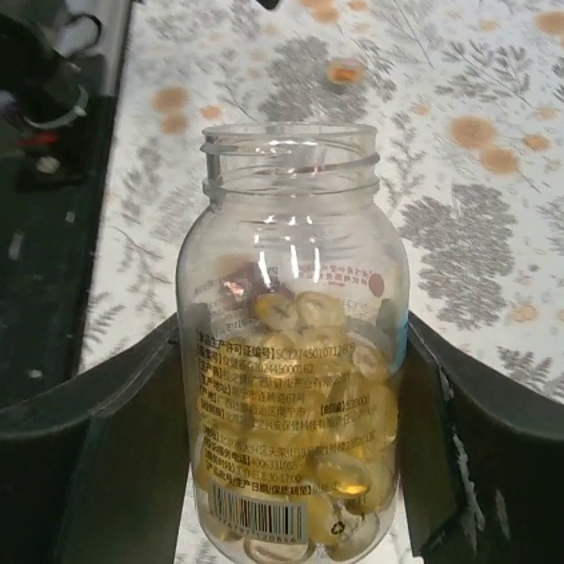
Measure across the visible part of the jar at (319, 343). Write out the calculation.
Physical size ≈ 4.8 cm
Opposite edges: (180, 343), (406, 343)
Size in the image = 406 - 180 = 226 px
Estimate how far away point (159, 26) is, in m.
0.624
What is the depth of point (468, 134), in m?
0.461
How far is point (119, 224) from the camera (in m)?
0.457
